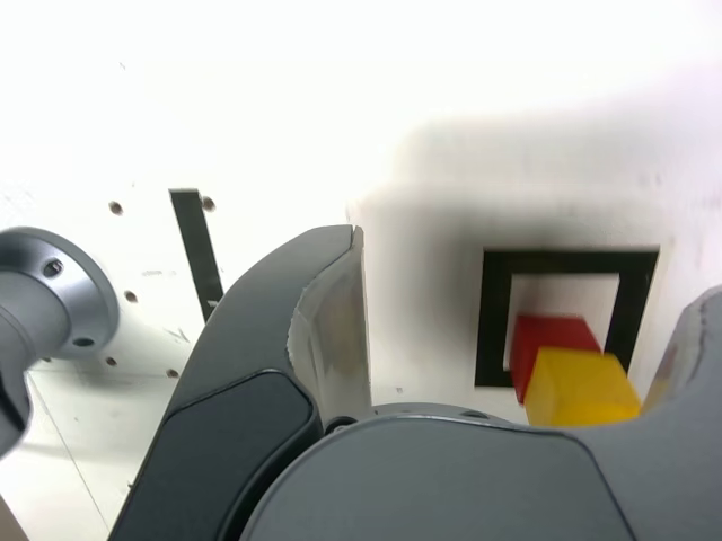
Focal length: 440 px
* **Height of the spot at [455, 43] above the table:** 0.0 cm
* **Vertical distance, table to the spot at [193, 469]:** 20.8 cm
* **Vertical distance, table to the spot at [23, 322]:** 5.1 cm
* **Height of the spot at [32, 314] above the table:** 4.4 cm
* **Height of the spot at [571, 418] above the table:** 8.5 cm
